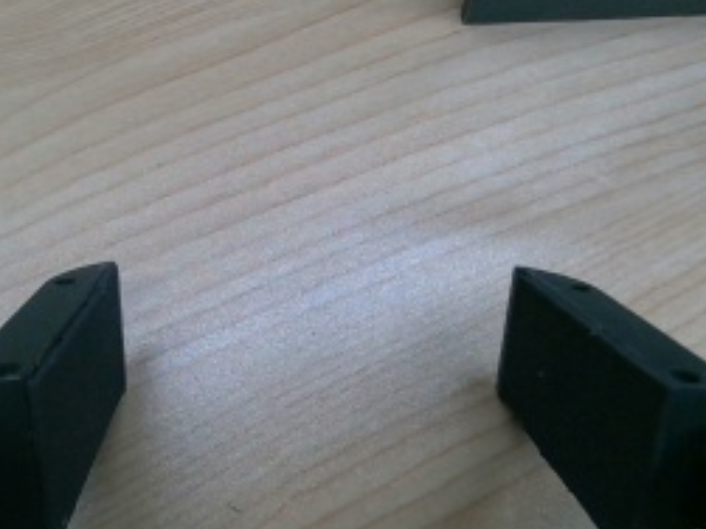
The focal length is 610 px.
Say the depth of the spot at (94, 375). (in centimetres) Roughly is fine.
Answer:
About 8 cm
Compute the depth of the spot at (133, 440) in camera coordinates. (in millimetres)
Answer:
About 98 mm
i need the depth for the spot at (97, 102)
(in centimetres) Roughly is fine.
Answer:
About 13 cm
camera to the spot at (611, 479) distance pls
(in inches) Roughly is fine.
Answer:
About 3 in
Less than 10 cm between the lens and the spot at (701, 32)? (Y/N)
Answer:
N
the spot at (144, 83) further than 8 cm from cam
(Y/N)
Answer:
Y
